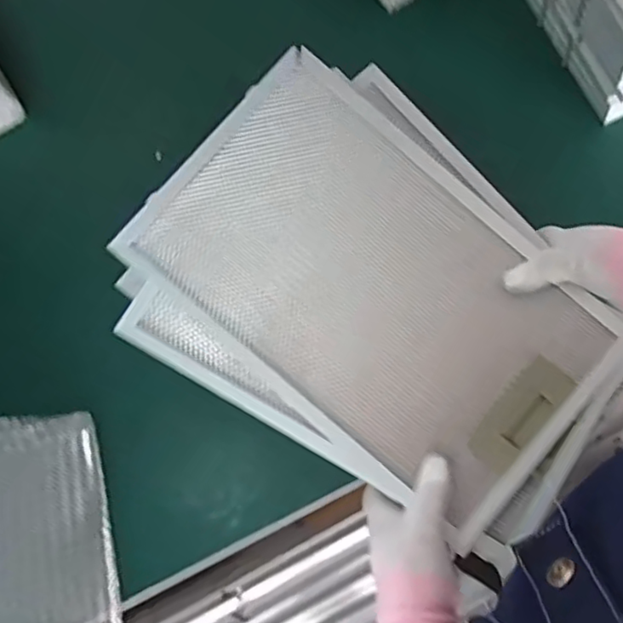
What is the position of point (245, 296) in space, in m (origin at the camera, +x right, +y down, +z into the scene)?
(-0.042, -0.007, 0.482)

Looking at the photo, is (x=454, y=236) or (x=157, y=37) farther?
(x=157, y=37)

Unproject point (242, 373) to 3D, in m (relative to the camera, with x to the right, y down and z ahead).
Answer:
(-0.043, 0.047, 0.468)

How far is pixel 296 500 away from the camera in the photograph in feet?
1.942

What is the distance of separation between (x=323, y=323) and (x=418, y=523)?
163 millimetres

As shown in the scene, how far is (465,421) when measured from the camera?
0.436 metres

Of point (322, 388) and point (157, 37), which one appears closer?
point (322, 388)

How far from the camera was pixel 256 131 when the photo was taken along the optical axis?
511 mm

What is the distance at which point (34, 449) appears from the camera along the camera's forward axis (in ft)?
1.841

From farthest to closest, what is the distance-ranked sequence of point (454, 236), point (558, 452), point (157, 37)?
point (157, 37) → point (454, 236) → point (558, 452)

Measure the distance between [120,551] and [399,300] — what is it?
33.3 centimetres

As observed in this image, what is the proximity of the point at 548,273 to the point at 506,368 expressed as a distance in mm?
75

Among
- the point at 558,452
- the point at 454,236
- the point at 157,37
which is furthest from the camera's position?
the point at 157,37

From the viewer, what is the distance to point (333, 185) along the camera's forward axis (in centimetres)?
49.0

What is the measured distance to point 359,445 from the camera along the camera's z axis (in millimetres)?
441

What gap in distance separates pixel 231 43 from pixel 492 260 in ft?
1.243

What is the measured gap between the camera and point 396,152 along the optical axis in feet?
1.582

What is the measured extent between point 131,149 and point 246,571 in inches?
17.50

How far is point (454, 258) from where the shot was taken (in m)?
0.467

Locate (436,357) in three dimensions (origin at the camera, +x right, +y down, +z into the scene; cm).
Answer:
(9.6, 3.6, 45.5)

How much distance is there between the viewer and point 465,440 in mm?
431

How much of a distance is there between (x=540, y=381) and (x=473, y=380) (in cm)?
4.9
